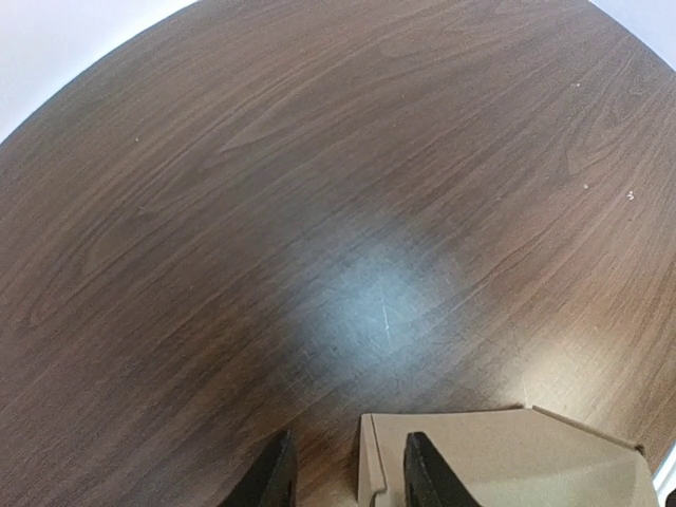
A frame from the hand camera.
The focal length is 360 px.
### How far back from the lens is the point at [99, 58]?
318 mm.

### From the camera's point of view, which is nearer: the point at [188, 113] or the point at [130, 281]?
The point at [130, 281].

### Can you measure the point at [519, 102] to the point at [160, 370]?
367 mm.

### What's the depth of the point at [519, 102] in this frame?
283 mm.

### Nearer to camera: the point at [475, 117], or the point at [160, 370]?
The point at [160, 370].

